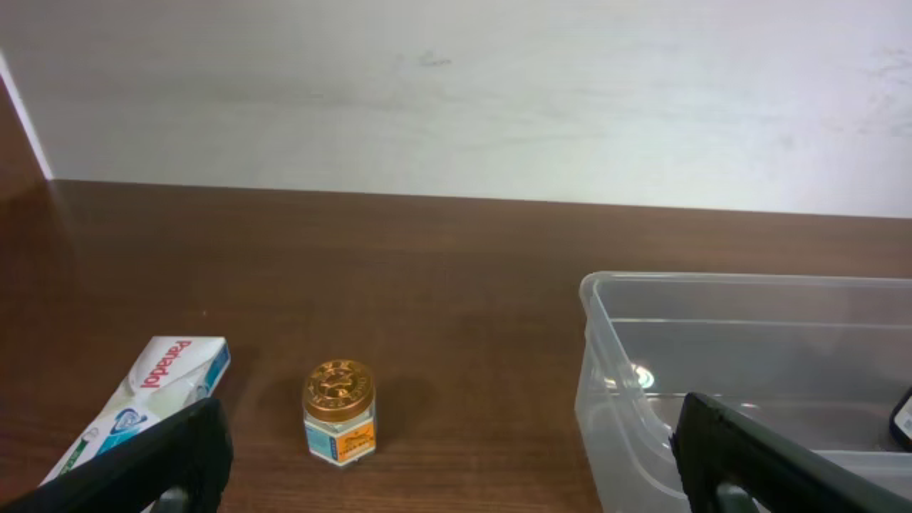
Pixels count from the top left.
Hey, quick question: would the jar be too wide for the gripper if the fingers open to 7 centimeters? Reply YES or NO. NO
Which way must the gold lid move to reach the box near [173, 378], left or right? left
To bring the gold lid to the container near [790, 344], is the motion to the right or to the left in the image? right
